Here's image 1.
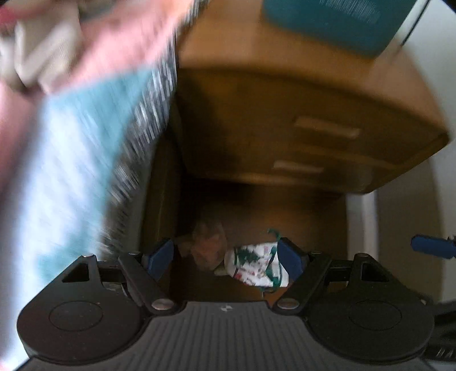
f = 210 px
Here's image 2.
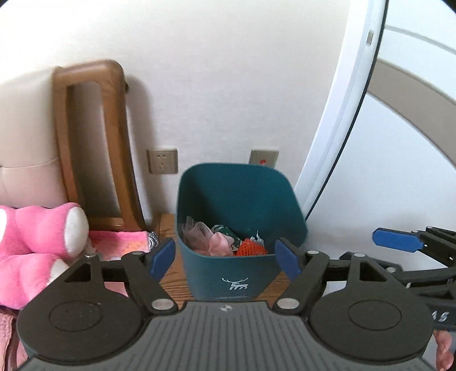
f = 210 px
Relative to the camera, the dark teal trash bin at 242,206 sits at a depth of 51 cm.
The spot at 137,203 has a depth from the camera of 51 cm.
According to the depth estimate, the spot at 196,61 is 37 cm from the camera.
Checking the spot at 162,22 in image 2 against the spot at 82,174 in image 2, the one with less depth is the spot at 162,22 in image 2.
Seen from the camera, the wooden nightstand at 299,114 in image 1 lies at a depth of 26 cm.
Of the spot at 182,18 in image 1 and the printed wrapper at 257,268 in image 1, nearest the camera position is the spot at 182,18 in image 1.
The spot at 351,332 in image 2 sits 4 cm from the camera.
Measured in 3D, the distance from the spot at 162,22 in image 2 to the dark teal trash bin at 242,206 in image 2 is 44 cm.
